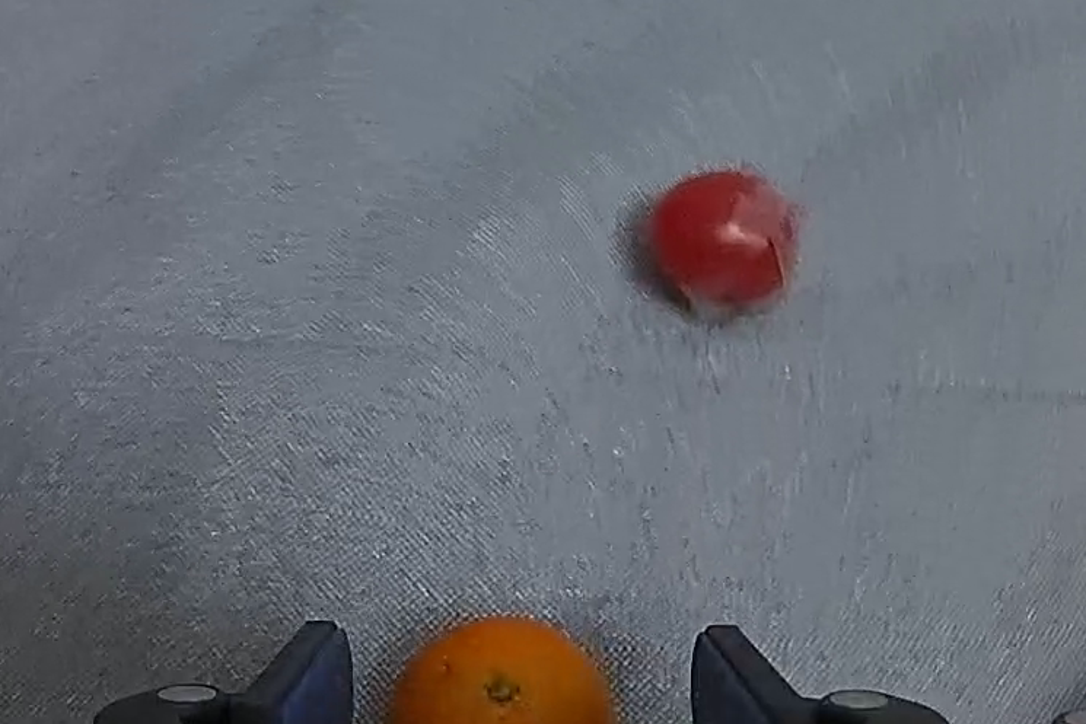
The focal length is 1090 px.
If the gripper is at the image centre, which way, right or left, must it move in the image to reach the red fruit at column 725, row 239?
Answer:
Right.
Which way, left or right, is the correct direction to pan the camera to centre the red fruit at column 725, row 239?
Answer:
Right.
